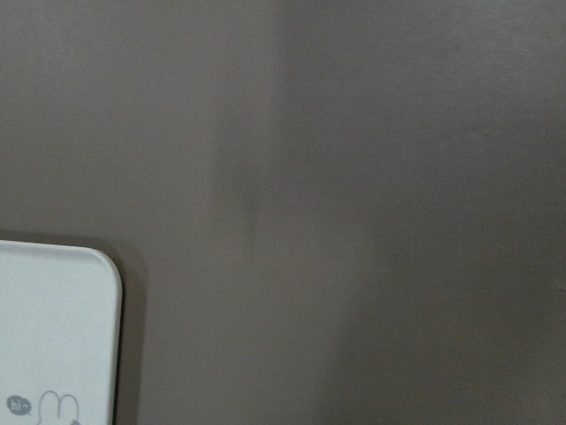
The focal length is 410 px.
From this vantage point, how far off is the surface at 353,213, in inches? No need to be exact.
11 inches, roughly.
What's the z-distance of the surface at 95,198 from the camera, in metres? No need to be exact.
Around 0.35 metres.
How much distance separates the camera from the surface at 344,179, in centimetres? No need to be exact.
Somewhere near 28 centimetres.
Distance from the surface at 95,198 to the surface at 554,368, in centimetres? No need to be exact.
Somewhere around 35 centimetres.
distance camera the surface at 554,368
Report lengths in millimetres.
Its depth is about 230 millimetres.
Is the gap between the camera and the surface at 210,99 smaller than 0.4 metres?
yep
